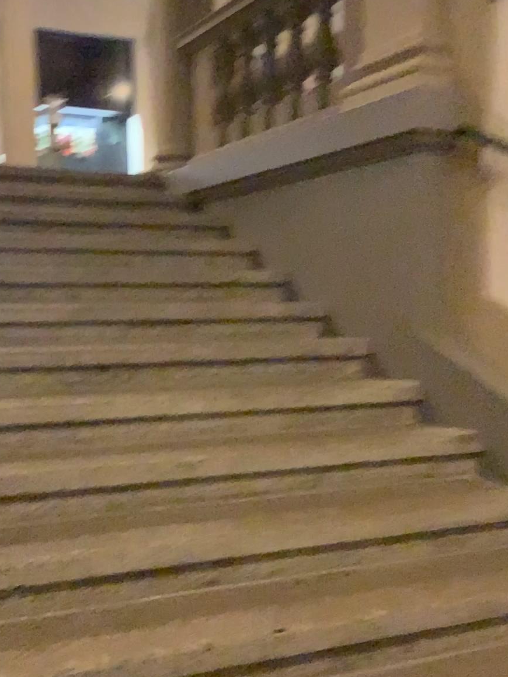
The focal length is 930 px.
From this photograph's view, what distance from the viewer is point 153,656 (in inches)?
81.8

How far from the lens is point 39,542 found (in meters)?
2.41

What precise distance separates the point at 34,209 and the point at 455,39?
2.28 meters

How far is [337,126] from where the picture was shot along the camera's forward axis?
3816 mm

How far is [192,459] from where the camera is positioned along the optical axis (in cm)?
293

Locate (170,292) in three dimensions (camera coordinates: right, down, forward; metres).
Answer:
(-0.36, -0.20, 4.05)

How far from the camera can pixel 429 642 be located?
2455 millimetres

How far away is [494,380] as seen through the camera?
11.1ft

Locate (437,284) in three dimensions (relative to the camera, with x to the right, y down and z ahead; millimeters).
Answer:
(703, -207, 3642)

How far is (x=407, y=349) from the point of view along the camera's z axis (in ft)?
11.9

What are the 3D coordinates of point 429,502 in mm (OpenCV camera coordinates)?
(536, 506, 2884)

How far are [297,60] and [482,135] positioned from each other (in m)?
1.60

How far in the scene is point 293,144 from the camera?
4.13 meters

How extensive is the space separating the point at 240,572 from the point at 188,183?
114 inches

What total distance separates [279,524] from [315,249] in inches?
68.3

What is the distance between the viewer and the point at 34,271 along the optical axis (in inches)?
156
